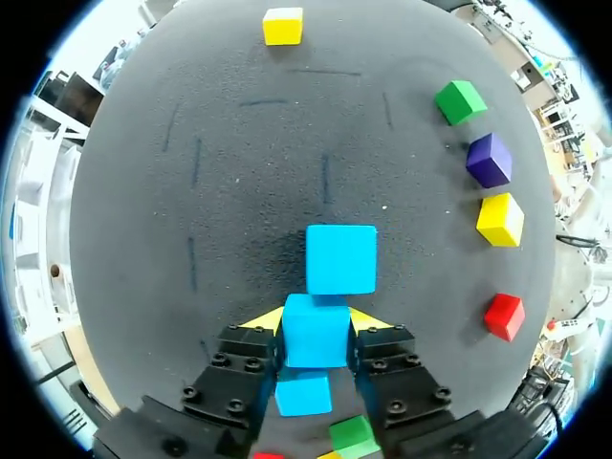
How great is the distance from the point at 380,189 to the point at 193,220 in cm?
11.5

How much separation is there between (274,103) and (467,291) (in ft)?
0.639

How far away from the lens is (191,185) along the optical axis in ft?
0.352

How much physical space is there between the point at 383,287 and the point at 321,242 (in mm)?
57

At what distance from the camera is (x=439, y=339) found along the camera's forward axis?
0.116 m

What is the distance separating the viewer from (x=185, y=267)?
0.105 metres

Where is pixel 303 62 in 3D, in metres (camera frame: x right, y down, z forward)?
(-0.009, -0.134, 0.115)

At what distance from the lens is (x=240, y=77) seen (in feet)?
0.366

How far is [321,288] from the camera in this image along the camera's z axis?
82 mm

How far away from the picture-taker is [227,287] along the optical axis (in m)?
0.107

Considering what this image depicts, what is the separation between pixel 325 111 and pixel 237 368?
0.146 metres

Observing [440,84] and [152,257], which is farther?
[440,84]

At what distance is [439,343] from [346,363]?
90 mm

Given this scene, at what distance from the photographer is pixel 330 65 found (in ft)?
0.382

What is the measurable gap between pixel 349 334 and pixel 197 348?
10.3cm

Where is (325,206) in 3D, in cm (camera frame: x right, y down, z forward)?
(0.6, -1.6, 11.3)

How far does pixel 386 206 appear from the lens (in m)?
0.115

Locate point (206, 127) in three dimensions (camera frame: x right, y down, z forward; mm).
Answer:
(-75, -73, 109)

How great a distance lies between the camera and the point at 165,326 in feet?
0.336

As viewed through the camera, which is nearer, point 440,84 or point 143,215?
point 143,215
